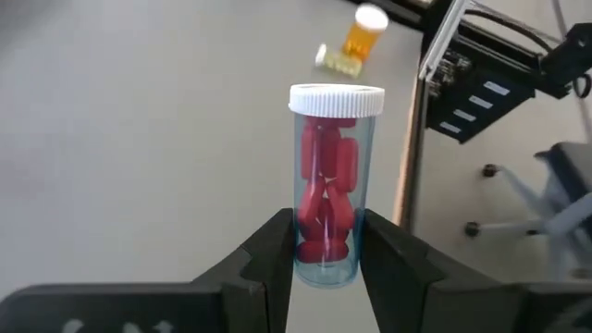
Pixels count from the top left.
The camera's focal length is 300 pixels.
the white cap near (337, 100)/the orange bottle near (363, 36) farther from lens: orange bottle
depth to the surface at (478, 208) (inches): 58.4
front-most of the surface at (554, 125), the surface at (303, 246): surface at (303, 246)
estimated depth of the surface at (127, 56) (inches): 13.8
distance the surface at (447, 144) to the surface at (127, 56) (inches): 64.2
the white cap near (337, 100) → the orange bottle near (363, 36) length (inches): 15.0
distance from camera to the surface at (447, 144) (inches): 64.1
